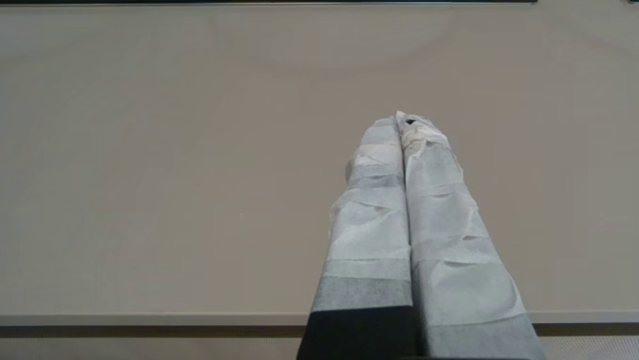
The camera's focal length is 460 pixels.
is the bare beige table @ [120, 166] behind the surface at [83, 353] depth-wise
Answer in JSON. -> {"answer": true}
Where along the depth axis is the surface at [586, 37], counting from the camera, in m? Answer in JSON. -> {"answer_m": 0.330}
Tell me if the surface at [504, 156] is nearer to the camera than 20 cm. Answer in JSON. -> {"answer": false}
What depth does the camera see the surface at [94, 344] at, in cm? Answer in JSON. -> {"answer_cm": 23.2}
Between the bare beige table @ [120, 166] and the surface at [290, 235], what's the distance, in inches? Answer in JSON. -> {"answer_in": 4.7}
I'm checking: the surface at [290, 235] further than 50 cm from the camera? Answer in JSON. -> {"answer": false}
